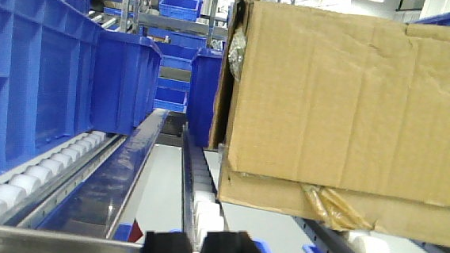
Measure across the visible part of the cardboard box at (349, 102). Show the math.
Real span ~ 20.9 cm
Edges: (332, 228), (362, 16)
Span in pixels = sqrt((362 - 332)**2 + (228 - 16)**2) = 214 px
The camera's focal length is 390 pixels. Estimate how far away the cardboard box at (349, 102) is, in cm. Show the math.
Depth = focal length * real span / span in pixels = 390 * 20.9 / 214 = 38.1 cm
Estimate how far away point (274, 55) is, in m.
0.390
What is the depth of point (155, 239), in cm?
10.5
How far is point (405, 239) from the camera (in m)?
0.421
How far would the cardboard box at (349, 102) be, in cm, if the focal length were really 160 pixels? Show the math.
Depth = focal length * real span / span in pixels = 160 * 20.9 / 214 = 15.6 cm
